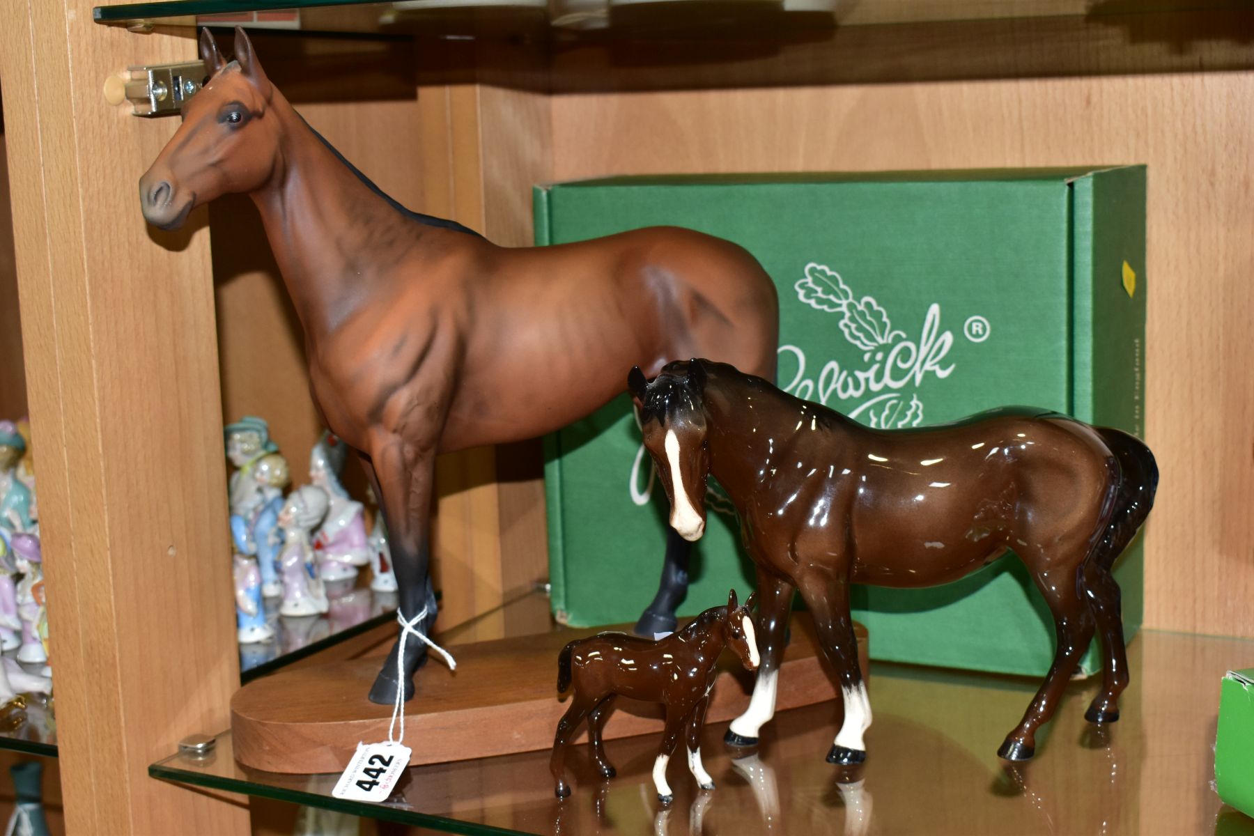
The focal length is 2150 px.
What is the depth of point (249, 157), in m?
0.826
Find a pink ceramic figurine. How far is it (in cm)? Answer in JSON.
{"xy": [338, 520], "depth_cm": 104.9}
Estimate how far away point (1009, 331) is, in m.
0.905
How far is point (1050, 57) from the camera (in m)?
0.965
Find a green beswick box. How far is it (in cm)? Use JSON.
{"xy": [876, 362], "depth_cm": 93.0}
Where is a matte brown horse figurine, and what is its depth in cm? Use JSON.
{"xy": [445, 305], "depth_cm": 85.2}
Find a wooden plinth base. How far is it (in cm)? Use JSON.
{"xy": [471, 703], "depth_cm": 87.0}
